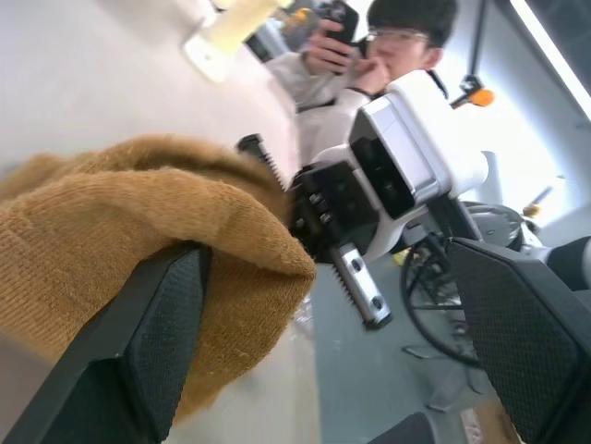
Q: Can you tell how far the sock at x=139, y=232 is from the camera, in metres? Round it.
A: I'd estimate 0.09 metres.
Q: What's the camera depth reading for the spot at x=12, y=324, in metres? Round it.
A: That's 0.08 metres.
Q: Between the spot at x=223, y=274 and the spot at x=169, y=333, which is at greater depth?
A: The more distant is the spot at x=223, y=274.
